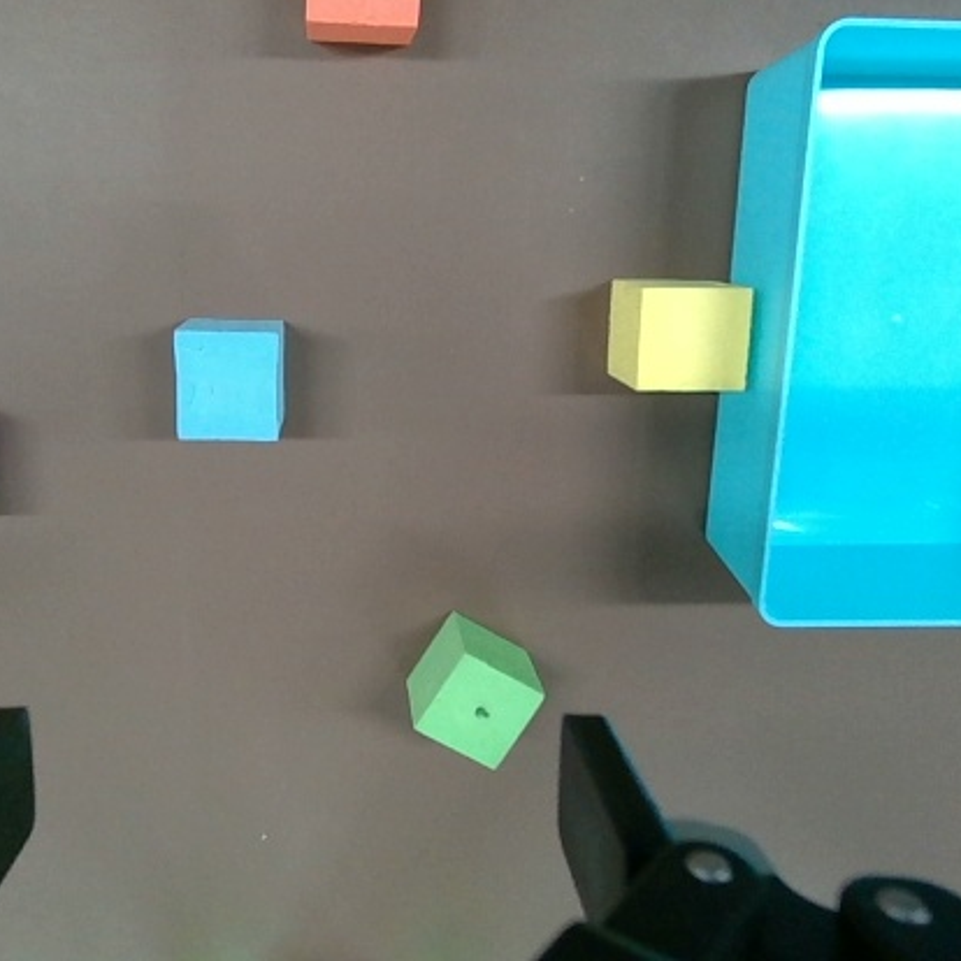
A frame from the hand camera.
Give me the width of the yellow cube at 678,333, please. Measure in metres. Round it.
0.08
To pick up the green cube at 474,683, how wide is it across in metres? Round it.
0.08
